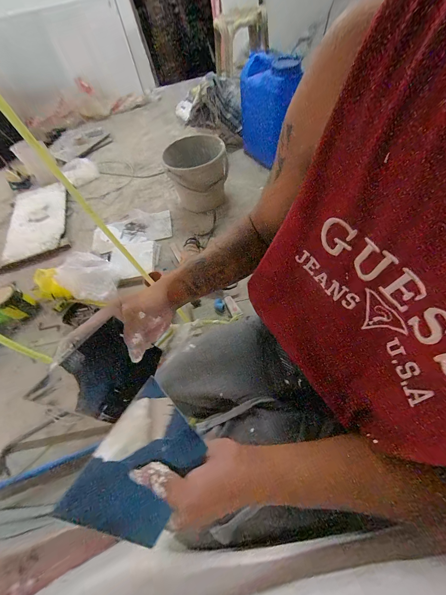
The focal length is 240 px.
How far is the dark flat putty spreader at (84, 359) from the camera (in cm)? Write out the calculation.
Edge pixels: (117, 319), (52, 409)
True size ≈ 12.2 cm
Size in the image = √((117 − 52)² + (409 − 319)²) = 111 px
Distance from the camera = focal length × true size ÷ size in the image = 240 × 12.2 ÷ 111 = 26.4 cm
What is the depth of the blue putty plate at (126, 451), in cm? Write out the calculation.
Edge pixels: (156, 381), (58, 519)
True size ≈ 17.0 cm
Size in the image = √((156 − 58)² + (519 − 381)²) = 169 px
Distance from the camera = focal length × true size ÷ size in the image = 240 × 17.0 ÷ 169 = 24.1 cm
